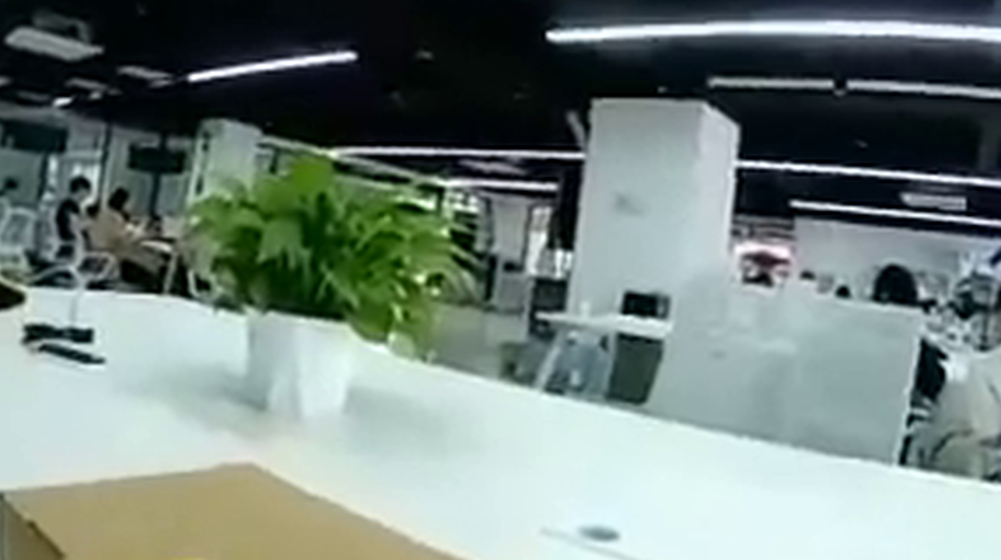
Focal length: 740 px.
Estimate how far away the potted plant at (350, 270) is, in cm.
93.1
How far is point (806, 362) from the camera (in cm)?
110.8
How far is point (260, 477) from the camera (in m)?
0.375
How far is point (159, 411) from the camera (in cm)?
81.5
